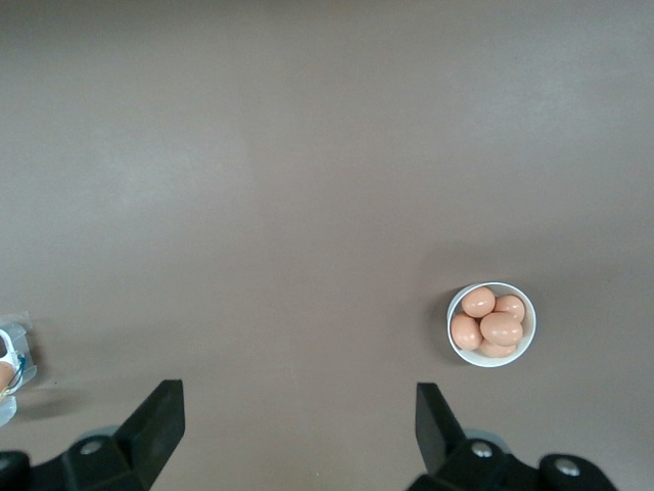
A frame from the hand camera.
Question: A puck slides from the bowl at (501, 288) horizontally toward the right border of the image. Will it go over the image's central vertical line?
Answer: no

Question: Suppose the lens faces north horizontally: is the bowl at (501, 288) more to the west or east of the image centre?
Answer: east

